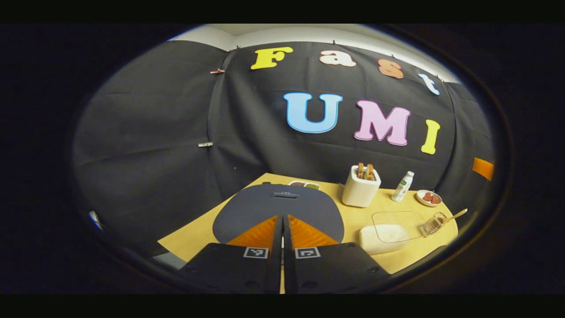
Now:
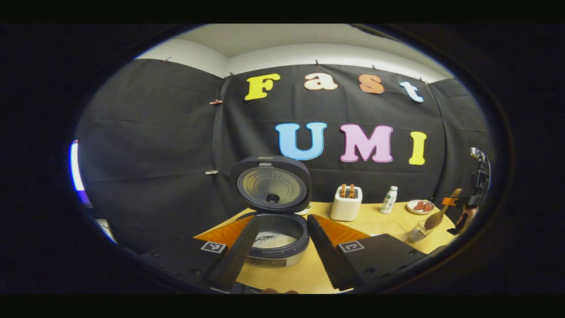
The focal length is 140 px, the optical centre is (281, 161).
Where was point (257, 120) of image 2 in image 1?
[263, 89]
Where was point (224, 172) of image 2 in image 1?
[219, 144]
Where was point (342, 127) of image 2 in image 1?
[359, 102]
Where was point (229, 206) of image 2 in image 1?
[224, 183]
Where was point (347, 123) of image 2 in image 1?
[365, 99]
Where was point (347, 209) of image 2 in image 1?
[363, 192]
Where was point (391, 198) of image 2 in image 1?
[406, 184]
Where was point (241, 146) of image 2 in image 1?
[242, 115]
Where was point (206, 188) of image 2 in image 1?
[198, 162]
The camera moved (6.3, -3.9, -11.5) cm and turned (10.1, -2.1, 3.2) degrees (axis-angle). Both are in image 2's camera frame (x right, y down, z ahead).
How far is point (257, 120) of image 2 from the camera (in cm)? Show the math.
Match in image 1: (263, 89)
Lens distortion: too large to triangulate
Estimated depth ≈ 95.9 cm
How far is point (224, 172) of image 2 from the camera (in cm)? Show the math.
Match in image 1: (219, 144)
Lens distortion: small
Corrected for the turn = (219, 144) rotated by (-10.1, 2.1, -3.2) degrees = (225, 172)
Parallax in x = 225 − 224 = 1 px, too small to triangulate
Estimated depth ≈ 107.4 cm
